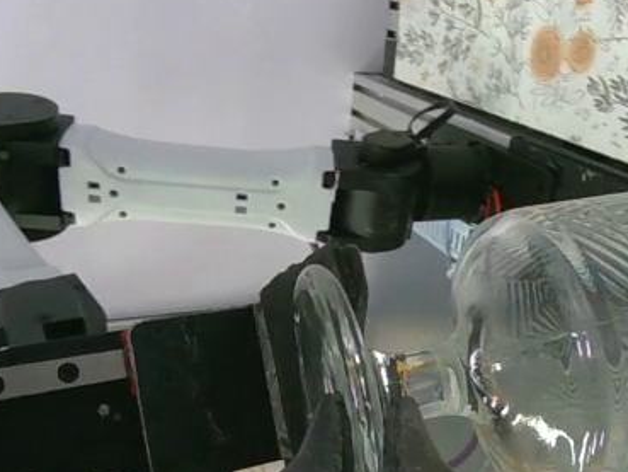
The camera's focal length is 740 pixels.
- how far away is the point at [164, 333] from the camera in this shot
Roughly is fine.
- It's 22 cm away.
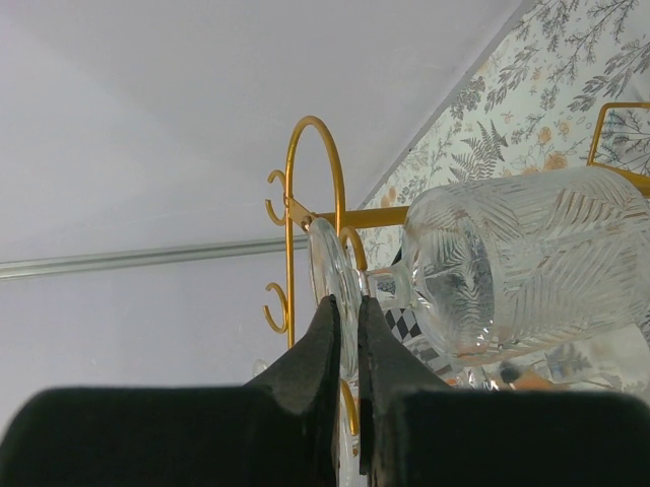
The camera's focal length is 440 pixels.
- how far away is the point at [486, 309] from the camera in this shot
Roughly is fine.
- It's 14 cm away.
